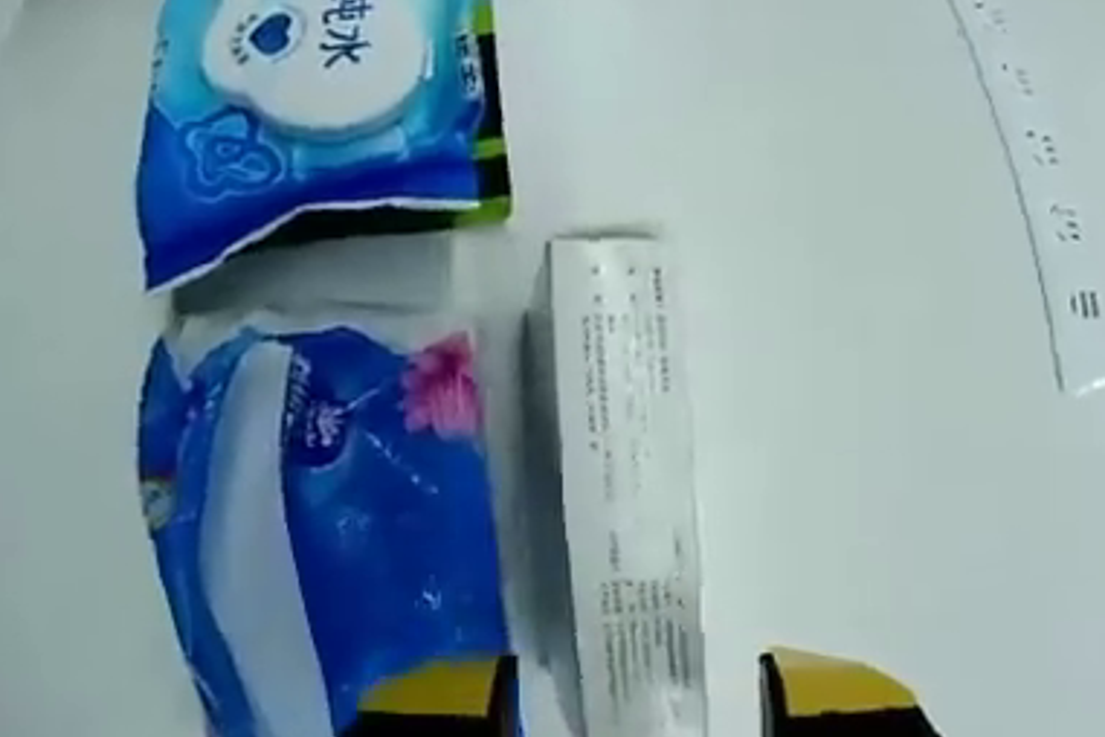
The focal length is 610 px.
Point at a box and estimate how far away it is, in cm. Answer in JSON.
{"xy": [607, 320], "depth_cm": 12.7}
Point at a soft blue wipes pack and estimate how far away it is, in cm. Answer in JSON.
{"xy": [308, 459], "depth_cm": 11.7}
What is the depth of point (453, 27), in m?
0.15
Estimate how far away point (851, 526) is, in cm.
20.2
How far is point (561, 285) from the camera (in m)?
0.12
